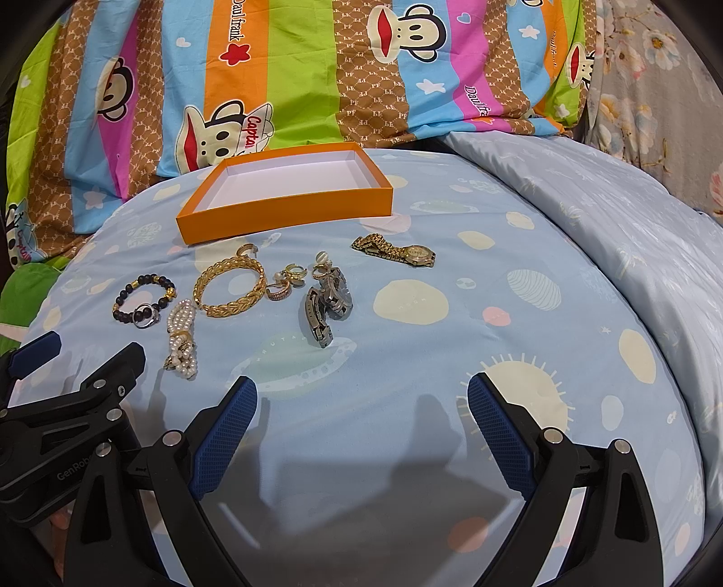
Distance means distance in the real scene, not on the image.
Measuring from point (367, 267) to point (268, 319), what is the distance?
0.263ft

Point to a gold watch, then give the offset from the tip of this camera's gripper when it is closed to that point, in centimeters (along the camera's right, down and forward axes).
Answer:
(398, 251), offset (2.6, -7.8, 8.7)

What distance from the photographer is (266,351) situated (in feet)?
0.499

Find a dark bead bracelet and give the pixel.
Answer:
(143, 294)

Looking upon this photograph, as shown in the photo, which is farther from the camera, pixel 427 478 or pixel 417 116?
pixel 417 116

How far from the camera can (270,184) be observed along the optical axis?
330 mm

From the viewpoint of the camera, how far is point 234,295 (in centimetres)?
18.4

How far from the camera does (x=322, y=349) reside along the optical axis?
154 mm

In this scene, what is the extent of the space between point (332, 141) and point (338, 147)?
4.49 inches

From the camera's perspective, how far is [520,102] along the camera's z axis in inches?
19.09

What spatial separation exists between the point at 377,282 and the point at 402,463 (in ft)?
0.391

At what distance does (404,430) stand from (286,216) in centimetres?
20.5

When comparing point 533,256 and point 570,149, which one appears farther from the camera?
point 570,149

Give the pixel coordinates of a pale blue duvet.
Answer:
(610, 217)

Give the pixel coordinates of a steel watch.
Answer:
(331, 305)

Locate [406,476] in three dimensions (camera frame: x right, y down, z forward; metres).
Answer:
(0.019, 0.076, 0.105)

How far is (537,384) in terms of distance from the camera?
133mm

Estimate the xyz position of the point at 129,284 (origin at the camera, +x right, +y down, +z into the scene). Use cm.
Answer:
(-21.4, -1.8, 18.9)

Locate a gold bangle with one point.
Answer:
(231,287)

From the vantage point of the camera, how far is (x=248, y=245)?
22.2cm

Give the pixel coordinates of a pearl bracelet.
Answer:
(183,337)

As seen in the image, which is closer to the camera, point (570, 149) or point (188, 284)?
point (188, 284)

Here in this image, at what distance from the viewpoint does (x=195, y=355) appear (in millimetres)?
148
